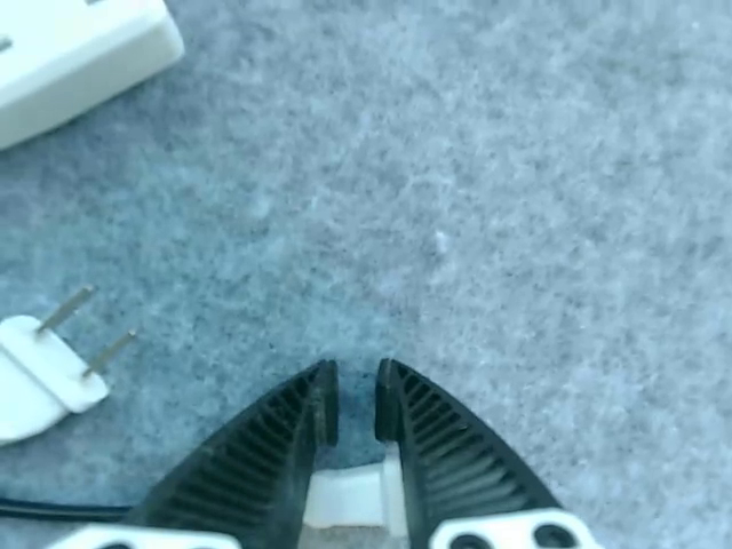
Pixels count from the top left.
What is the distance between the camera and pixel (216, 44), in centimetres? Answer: Approximately 13.9 centimetres.
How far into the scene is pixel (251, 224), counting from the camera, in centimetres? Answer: 14.0 centimetres from the camera.
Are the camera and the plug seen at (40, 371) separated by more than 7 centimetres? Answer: Yes
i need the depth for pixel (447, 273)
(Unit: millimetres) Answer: About 146 millimetres.
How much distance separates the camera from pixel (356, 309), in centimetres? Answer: I'd say 14.3 centimetres.
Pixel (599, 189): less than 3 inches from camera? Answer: No
